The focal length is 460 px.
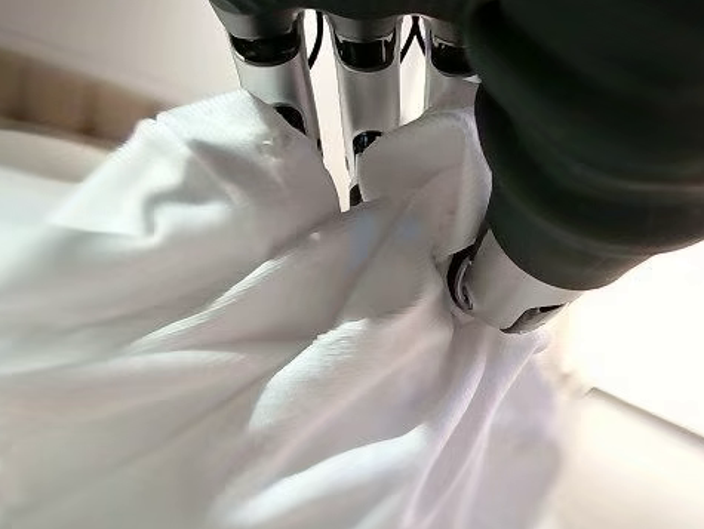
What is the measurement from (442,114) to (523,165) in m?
0.04

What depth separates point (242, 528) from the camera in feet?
0.33

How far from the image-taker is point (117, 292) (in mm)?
99

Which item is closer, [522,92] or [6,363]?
[522,92]

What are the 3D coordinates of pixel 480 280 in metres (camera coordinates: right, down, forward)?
(0.025, 0.003, 0.086)

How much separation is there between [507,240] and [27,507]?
0.380 feet

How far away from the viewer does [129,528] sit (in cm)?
10.5

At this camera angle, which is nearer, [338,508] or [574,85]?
[574,85]

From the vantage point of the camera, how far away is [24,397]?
0.10 meters

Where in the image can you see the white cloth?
(215, 383)

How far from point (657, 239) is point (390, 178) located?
5.2 cm

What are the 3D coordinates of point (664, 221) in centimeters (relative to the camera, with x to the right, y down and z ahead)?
(4.3, -0.6, 5.9)

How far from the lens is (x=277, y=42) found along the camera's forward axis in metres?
0.09

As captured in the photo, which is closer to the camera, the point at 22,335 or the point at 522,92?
the point at 522,92

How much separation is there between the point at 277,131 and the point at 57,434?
81 millimetres

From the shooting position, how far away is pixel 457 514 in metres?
0.12

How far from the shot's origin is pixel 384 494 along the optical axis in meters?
0.10

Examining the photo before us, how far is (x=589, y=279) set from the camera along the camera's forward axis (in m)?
0.07
